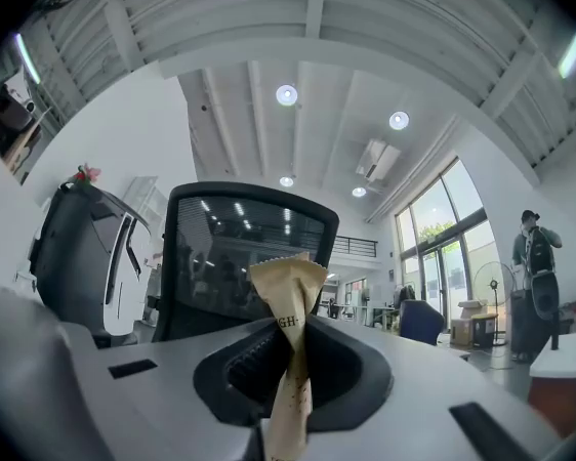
Looking at this photo, what's the depth of the surface at 379,307? Use metres. Roughly is fine. Tell me briefly.
Depth: 4.4 meters.
Looking at this photo, what's the depth of the surface at 338,118? Use metres. Roughly is fine. Tell me briefly.
Depth: 4.2 meters.
Looking at this photo, what's the depth of the surface at 358,296? Use metres. Roughly is fine. Tell me briefly.
Depth: 5.6 meters.
Looking at this photo, what's the depth of the surface at 192,258? Use metres. Roughly is fine. Tell me briefly.
Depth: 0.4 meters.
Looking at this photo, what's the depth of the surface at 180,135? Use metres. Roughly is fine. Tell me briefly.
Depth: 2.5 meters.
